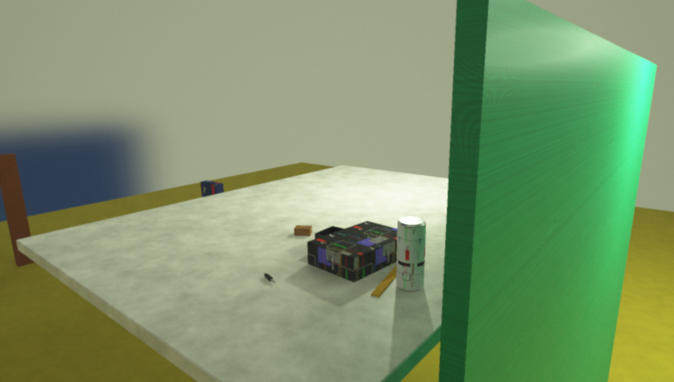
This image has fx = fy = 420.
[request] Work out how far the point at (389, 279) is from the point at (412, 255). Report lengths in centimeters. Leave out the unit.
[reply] 9.3
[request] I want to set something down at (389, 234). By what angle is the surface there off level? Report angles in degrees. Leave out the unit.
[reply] 0
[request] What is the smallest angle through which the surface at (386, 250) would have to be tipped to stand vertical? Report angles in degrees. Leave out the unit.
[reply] 0
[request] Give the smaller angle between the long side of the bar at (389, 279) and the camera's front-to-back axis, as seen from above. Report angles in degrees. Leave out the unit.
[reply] 27
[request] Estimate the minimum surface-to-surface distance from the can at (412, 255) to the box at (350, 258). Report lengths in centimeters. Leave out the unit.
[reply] 6.4
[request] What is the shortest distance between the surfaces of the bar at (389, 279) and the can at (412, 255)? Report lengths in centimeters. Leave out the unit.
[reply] 1.2
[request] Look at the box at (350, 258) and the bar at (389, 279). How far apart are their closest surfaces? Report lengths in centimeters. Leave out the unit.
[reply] 0.7
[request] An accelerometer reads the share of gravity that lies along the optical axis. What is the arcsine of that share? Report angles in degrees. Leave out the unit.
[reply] 13
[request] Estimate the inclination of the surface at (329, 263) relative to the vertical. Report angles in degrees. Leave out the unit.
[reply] 0
